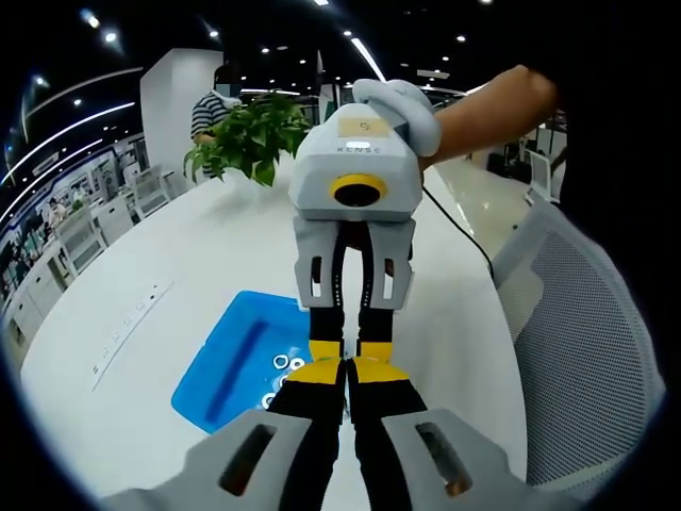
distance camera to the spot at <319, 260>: 15 centimetres.
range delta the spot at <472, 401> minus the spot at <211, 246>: -28 centimetres.
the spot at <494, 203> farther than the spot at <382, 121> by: 269 centimetres.
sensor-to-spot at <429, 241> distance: 43 centimetres.
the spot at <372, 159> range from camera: 9 centimetres.
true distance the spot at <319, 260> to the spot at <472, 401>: 21 centimetres.
